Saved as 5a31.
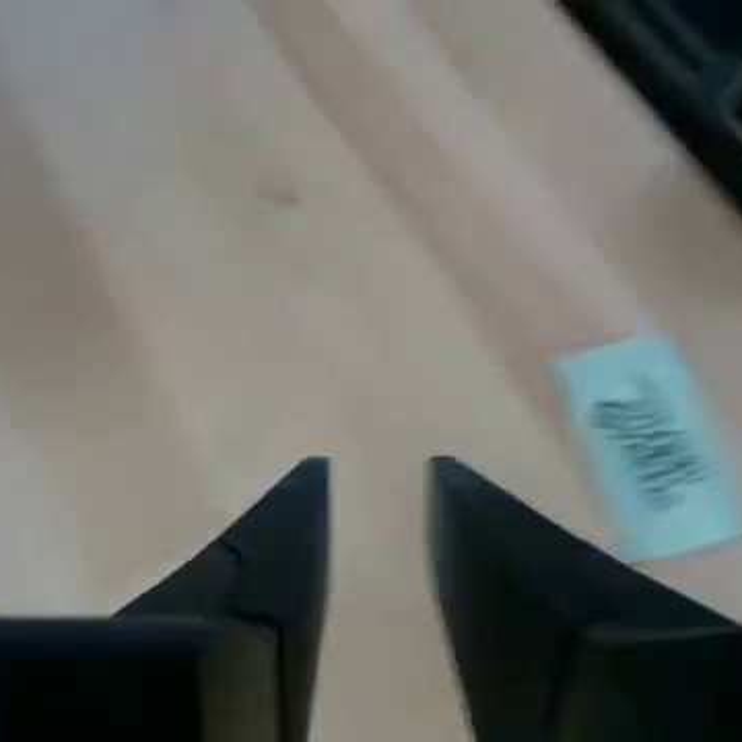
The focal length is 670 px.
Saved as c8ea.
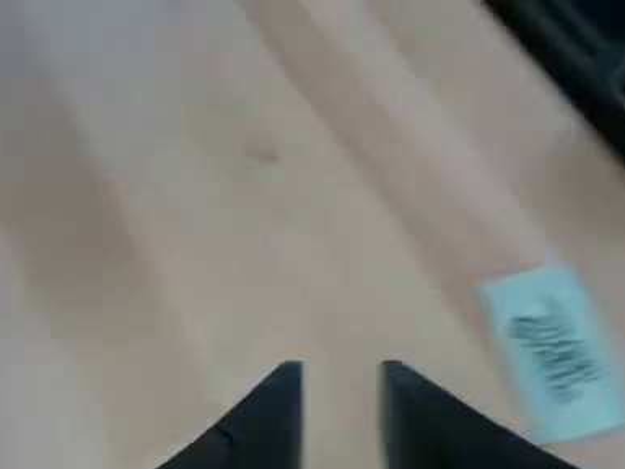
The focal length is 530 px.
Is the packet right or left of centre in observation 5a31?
Right
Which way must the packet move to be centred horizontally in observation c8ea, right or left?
Left
